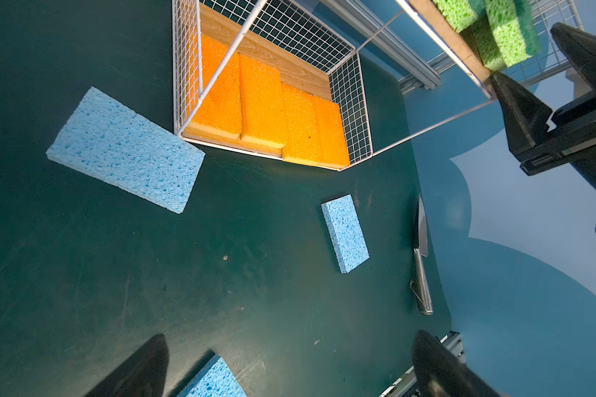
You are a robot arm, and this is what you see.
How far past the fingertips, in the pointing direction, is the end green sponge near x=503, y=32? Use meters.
0.156 meters.
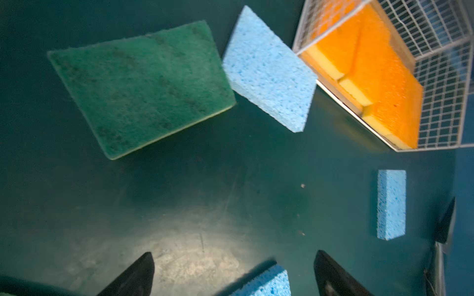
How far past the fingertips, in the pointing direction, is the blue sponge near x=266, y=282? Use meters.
0.042 meters.
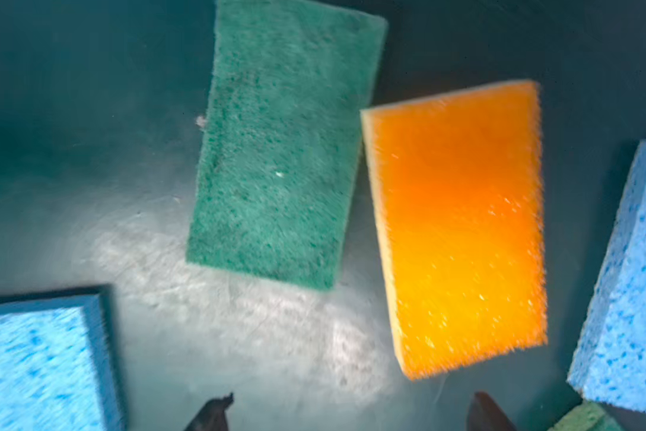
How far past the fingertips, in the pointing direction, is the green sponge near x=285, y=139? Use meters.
0.105 meters.
